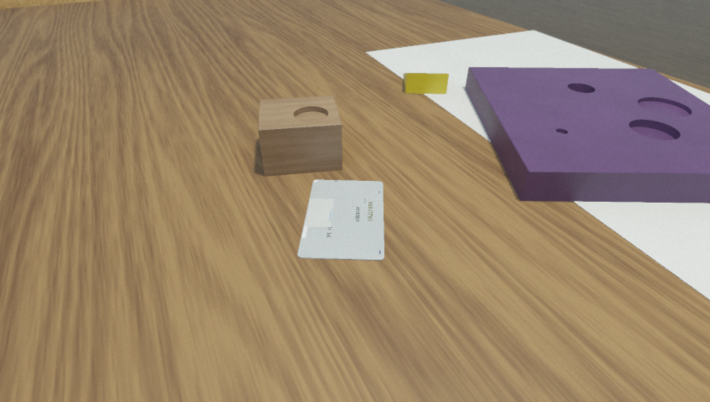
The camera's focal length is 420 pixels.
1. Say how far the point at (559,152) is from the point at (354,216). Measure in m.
0.161
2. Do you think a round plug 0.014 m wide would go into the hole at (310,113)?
Yes
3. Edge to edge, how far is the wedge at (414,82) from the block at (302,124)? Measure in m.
0.127
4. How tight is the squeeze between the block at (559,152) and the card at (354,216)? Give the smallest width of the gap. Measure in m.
0.100
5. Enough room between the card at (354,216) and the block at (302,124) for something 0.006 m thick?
Yes
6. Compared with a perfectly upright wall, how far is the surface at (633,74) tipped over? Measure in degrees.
90
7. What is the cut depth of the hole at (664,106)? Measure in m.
0.004
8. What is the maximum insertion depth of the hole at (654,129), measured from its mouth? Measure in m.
0.007
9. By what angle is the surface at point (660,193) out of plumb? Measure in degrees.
0
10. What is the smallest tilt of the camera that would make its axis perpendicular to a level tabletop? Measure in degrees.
53
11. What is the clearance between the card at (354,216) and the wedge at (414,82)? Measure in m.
0.178
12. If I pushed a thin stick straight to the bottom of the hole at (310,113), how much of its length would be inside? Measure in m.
0.005
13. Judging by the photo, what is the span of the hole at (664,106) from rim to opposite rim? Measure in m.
0.042
